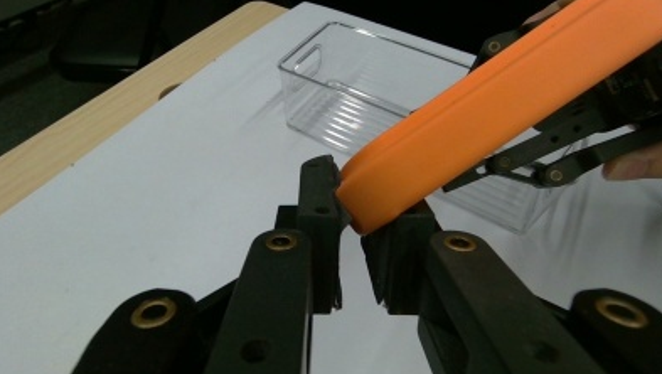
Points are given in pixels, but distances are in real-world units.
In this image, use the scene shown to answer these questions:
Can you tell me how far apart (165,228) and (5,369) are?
13.6cm

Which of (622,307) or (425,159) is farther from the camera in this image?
(425,159)

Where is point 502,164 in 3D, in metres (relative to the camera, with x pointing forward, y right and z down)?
(0.175, 0.082, -0.011)

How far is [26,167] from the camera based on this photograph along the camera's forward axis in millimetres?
375

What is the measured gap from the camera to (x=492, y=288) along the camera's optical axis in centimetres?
6.3

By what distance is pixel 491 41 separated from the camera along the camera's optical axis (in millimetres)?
182

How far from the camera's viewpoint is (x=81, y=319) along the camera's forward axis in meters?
0.263

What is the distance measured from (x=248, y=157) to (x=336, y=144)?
8.8cm

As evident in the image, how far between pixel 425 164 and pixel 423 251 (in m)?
0.020

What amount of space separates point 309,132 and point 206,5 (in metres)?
0.818

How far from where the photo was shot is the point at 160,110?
0.400m

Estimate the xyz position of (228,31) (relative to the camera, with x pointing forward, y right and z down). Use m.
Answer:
(0.539, -0.152, -0.231)

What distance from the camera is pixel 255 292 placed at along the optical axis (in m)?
0.062

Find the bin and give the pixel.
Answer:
(349, 96)

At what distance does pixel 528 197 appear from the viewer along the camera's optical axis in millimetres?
332

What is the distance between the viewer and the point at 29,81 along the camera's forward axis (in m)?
1.432

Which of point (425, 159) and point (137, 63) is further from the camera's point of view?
point (137, 63)
